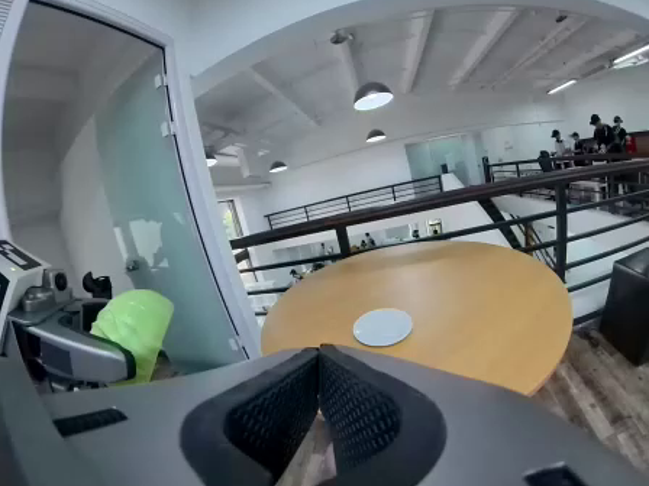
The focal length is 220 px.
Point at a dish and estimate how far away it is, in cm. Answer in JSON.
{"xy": [381, 326], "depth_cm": 52.9}
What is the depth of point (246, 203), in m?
6.476
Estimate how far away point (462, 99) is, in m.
4.990
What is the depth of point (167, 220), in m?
1.166
